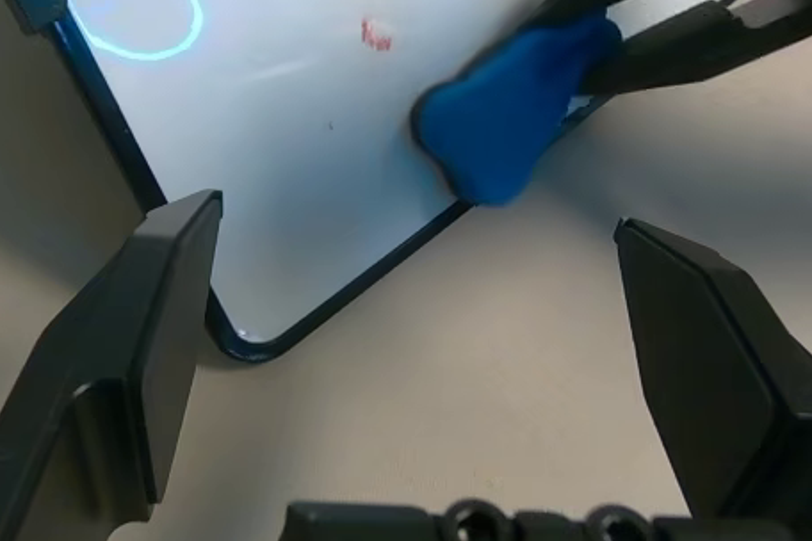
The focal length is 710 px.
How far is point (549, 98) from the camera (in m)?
0.230
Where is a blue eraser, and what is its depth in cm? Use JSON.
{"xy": [487, 125], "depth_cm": 21.8}
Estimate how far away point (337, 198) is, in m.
0.202
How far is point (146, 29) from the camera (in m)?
0.157
